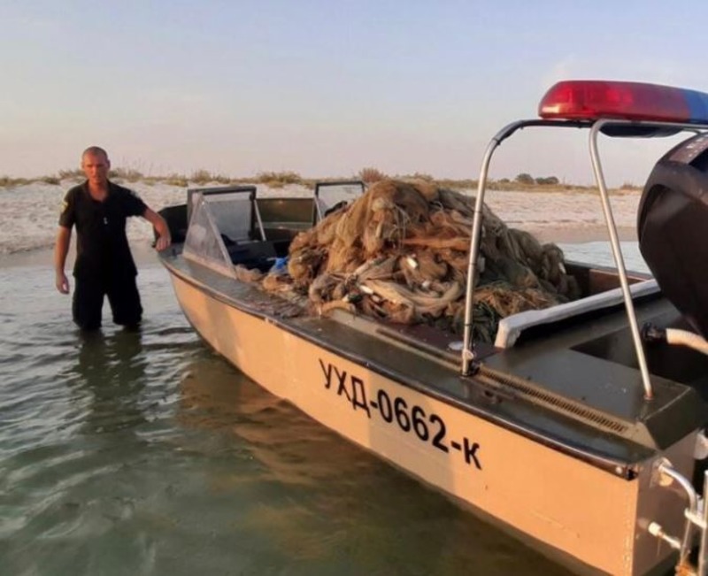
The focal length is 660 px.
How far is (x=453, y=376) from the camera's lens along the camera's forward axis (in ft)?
10.3

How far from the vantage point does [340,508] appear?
11.5ft

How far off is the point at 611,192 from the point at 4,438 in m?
33.9

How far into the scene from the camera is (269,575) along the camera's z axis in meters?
2.98

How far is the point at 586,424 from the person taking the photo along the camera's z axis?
2.59m

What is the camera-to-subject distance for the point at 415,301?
3.89m

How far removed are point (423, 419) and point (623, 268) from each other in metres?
1.18

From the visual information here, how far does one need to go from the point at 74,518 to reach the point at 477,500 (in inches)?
83.0

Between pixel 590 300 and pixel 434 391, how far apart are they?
1242 mm

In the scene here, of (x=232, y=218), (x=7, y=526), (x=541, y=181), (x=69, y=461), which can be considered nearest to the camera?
(x=7, y=526)

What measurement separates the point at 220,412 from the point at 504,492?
2.60 meters

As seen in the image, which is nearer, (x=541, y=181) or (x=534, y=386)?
(x=534, y=386)

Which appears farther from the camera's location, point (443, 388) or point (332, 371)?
point (332, 371)

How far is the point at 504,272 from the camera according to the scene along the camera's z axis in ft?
14.6

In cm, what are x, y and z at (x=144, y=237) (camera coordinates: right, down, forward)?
(-447, -108, 1404)

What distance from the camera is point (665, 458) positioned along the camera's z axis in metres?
2.39

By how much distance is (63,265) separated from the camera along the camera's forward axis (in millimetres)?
6438

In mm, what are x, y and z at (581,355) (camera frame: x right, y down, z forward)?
(1064, 315, 3084)

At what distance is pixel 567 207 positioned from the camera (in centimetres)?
2316

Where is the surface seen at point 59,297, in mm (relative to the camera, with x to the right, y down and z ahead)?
(-3841, 127, 8586)

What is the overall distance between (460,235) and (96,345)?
3.95 m

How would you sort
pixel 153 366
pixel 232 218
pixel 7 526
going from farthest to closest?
pixel 232 218, pixel 153 366, pixel 7 526

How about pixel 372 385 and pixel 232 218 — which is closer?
pixel 372 385
